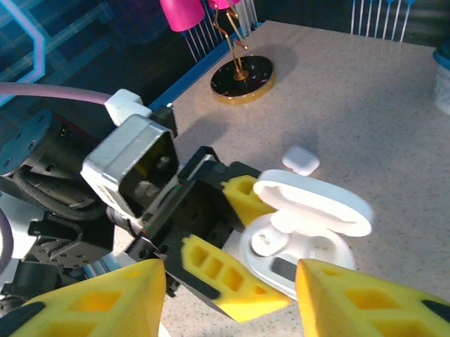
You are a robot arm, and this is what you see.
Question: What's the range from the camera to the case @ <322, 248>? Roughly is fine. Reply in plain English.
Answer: 15 centimetres or so.

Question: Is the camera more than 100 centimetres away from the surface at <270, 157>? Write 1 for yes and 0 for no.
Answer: 0

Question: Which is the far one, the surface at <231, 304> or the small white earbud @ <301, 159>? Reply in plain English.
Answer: The small white earbud @ <301, 159> is more distant.

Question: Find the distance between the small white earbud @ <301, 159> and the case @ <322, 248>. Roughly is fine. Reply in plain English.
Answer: Approximately 33 centimetres.

